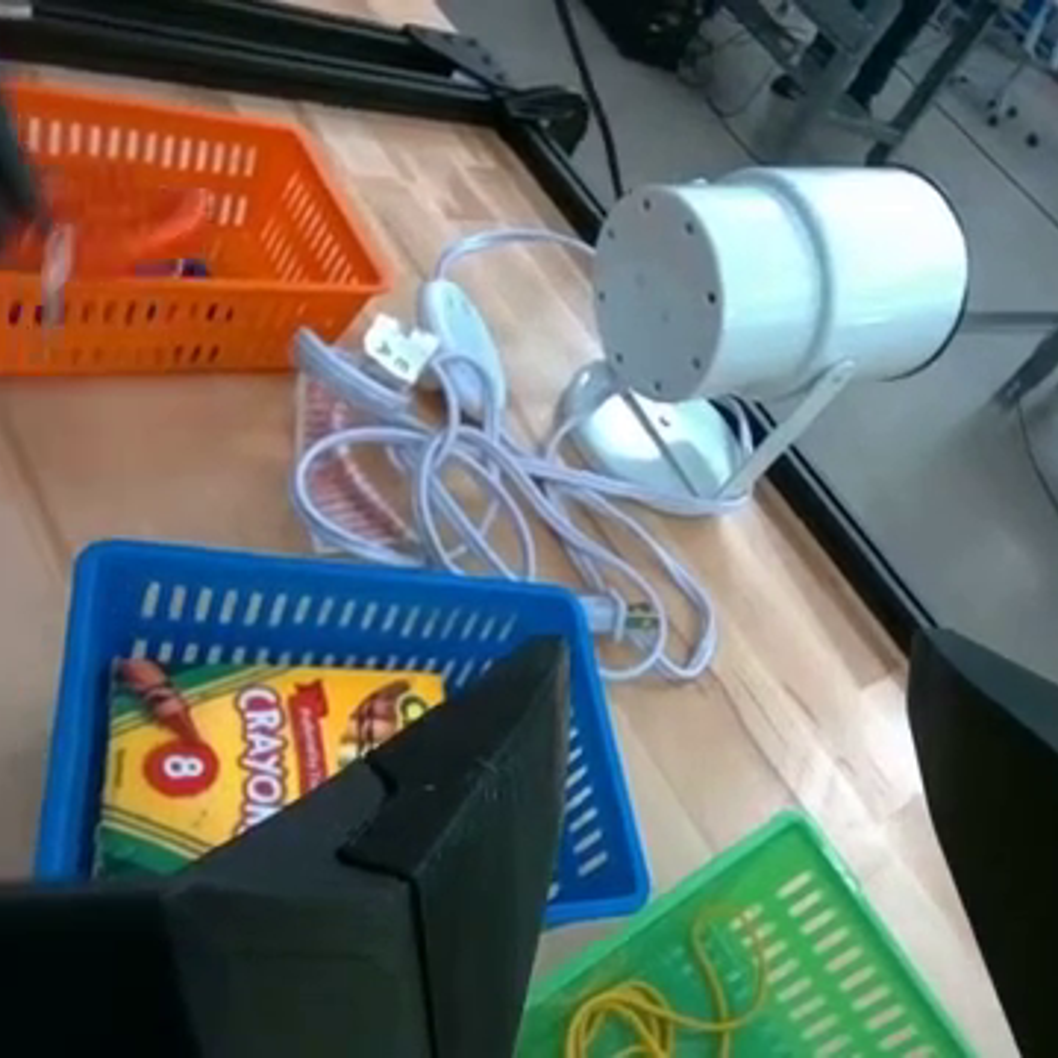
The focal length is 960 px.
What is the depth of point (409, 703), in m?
0.303
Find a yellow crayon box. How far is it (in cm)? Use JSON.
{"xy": [227, 733], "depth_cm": 26.5}
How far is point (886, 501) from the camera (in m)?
2.290
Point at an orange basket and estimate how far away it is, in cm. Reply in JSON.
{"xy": [130, 157], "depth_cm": 39.7}
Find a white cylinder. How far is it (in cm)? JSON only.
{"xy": [777, 268], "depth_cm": 38.6}
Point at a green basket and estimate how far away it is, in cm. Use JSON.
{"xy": [847, 1003], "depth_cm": 31.9}
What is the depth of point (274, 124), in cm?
42.2
